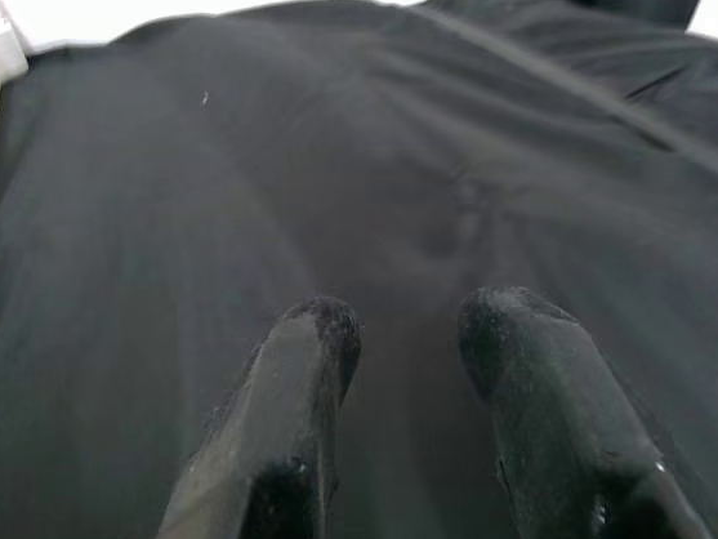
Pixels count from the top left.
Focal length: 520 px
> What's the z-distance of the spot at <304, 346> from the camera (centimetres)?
7.4 cm
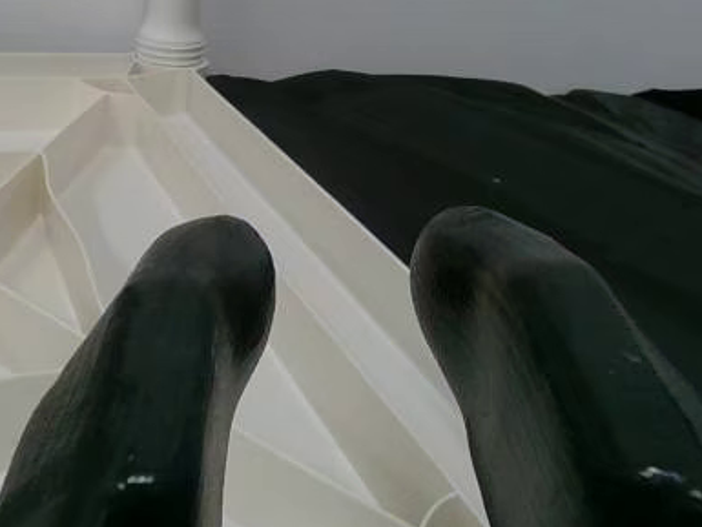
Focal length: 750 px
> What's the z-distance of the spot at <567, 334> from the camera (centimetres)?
6.9 cm
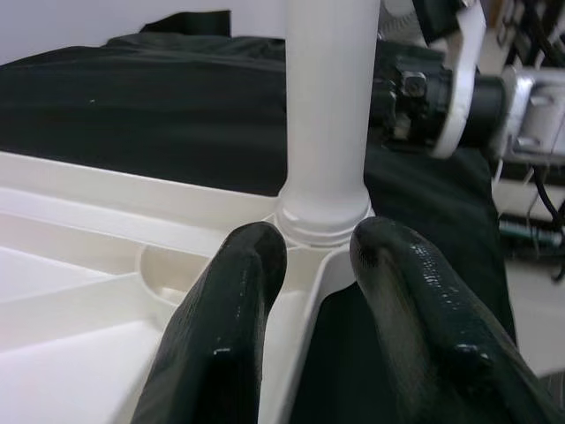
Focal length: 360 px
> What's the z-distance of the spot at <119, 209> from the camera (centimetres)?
23.0 cm
